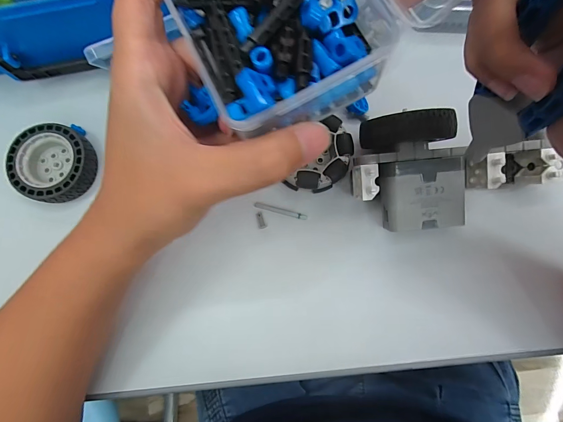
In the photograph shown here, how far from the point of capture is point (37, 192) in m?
0.228

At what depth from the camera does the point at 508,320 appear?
232 mm

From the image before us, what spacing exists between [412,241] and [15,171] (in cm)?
30.9

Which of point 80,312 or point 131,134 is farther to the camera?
point 80,312

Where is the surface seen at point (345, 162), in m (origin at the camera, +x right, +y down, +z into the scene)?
(0.048, -0.037, 0.228)

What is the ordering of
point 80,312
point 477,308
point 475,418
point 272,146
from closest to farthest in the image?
point 272,146 < point 80,312 < point 477,308 < point 475,418

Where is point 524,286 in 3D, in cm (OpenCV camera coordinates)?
(18.8, 5.9, 23.6)

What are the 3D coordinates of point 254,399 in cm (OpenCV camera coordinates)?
(-3.3, 22.6, 36.4)

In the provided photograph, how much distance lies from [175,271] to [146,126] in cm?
13.9

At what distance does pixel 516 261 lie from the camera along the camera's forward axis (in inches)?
9.43

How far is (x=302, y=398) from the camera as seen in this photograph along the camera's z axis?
351 mm

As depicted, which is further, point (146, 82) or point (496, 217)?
point (496, 217)

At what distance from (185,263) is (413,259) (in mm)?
178

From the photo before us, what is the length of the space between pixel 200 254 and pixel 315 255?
0.295 ft

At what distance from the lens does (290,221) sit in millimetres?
243

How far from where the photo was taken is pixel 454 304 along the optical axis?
236mm

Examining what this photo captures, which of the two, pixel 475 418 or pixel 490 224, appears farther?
pixel 475 418

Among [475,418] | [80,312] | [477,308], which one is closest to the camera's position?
[80,312]

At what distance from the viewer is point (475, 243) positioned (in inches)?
9.50

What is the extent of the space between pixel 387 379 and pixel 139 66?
1.262ft

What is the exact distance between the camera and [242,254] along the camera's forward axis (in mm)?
239

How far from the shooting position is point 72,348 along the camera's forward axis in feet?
0.555

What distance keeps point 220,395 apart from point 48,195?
0.988 feet
